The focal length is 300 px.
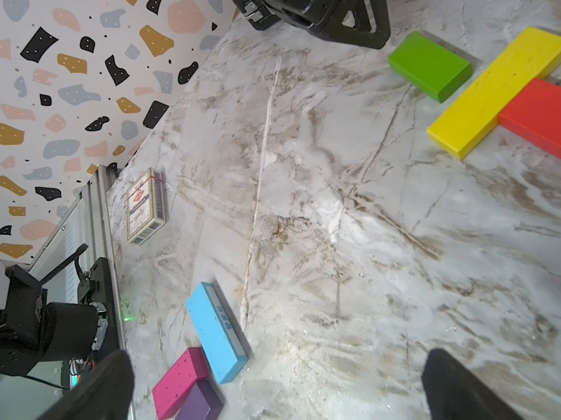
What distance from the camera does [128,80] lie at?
1.707 ft

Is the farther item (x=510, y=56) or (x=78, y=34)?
(x=78, y=34)

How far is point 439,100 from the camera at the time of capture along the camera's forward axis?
229 mm

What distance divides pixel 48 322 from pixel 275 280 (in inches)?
11.21

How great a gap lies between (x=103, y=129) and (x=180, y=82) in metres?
0.165

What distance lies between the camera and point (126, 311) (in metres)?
0.395

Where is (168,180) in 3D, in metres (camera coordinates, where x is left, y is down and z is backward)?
(0.161, -0.041, -0.431)

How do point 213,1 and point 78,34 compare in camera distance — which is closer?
point 78,34

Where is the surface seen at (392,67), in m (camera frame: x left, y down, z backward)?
(-0.097, -0.117, -0.256)

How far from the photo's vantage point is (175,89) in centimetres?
56.6

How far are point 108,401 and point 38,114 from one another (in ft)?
1.900

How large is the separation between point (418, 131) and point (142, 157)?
432mm

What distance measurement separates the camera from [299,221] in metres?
0.278

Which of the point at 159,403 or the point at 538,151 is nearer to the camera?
the point at 538,151

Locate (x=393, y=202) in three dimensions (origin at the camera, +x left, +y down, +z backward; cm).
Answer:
(-8.7, -0.6, -23.2)

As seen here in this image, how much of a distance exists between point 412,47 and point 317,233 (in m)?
0.166

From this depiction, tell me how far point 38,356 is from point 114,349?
7.5 cm

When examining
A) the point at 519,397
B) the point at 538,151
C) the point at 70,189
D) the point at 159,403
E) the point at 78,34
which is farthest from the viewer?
the point at 70,189

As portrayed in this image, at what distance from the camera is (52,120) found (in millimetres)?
509

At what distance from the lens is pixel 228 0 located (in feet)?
1.679

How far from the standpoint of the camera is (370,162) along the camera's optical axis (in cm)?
25.3

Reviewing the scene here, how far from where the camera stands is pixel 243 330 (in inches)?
11.02

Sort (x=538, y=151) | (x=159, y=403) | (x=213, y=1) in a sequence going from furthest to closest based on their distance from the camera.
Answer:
(x=213, y=1) > (x=159, y=403) > (x=538, y=151)
